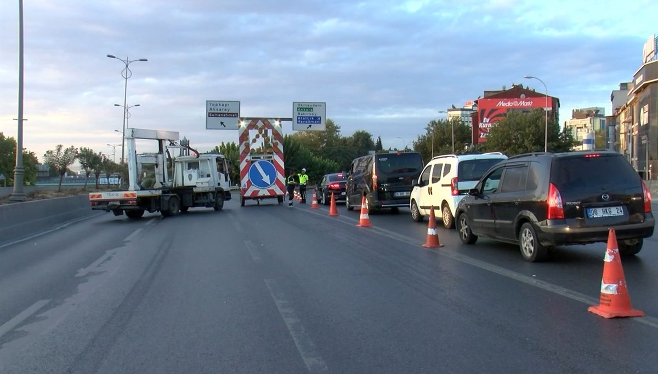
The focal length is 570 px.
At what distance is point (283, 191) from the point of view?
89.5 ft

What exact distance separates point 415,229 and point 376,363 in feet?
32.7

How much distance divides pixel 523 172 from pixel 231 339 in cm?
584

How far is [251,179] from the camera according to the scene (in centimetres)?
2697

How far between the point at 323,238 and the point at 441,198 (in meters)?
3.44

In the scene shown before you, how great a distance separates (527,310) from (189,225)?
13.1m

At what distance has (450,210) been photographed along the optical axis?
14.0 m

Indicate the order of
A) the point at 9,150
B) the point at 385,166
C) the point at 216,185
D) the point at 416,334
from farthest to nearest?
the point at 9,150, the point at 216,185, the point at 385,166, the point at 416,334

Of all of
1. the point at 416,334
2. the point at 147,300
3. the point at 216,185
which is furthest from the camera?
the point at 216,185

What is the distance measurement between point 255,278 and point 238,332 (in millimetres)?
2769

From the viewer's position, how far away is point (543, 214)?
8375 millimetres

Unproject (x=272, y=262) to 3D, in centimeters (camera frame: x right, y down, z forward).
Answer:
(-97, 129, 968)

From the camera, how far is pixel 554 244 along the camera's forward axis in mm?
8328

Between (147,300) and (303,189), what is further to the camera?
(303,189)

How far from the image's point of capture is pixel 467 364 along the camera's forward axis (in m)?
4.46

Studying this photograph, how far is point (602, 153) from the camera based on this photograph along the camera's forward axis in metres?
8.44

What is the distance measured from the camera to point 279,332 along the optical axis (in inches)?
215

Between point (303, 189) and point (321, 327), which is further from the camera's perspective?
point (303, 189)

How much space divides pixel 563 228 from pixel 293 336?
4.73 meters

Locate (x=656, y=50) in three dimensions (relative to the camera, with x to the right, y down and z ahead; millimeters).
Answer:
(32585, -13602, 56375)

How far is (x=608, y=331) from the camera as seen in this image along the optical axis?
521 cm

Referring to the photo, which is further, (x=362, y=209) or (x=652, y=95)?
(x=652, y=95)

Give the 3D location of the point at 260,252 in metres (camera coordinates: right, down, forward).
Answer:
(-1.33, 1.27, 10.93)
